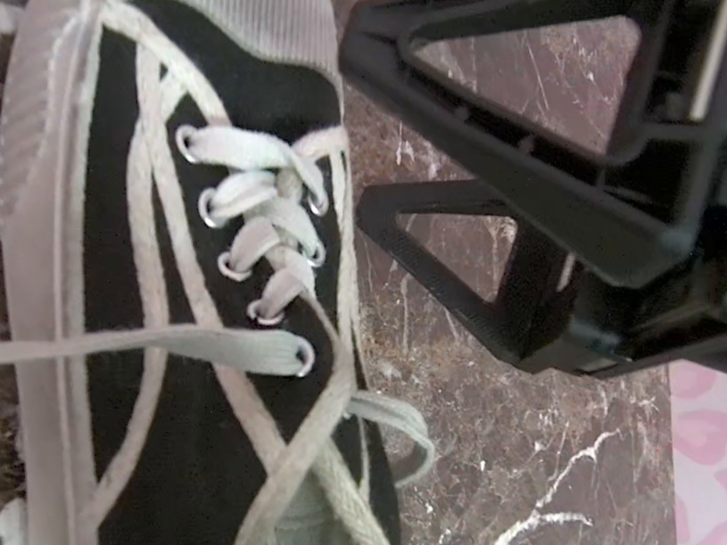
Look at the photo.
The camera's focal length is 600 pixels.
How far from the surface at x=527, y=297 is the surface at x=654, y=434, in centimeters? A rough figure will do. Roughly 39 centimeters in a straight line.
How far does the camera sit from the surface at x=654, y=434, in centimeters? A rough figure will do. About 54 centimeters.
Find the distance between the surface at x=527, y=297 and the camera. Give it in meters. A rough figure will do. About 0.23 meters from the camera.
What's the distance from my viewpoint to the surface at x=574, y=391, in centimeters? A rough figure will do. It's about 41 centimeters away.
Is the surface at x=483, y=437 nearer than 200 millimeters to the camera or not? no
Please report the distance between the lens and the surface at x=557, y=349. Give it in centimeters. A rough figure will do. 19 centimeters or so.
